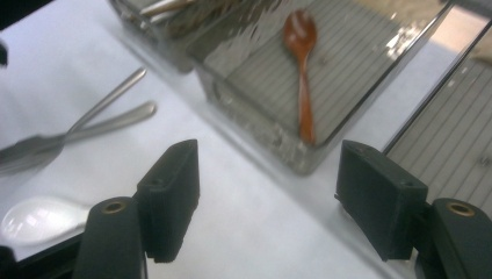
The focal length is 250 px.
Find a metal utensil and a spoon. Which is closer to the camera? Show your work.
Metal utensil: pixel (36, 150), depth ≈ 28.3 cm
Spoon: pixel (45, 217), depth ≈ 24.4 cm
Depths: 24.4 < 28.3
Answer: spoon
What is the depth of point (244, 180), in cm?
25.4
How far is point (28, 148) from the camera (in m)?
0.284
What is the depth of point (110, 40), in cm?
35.6
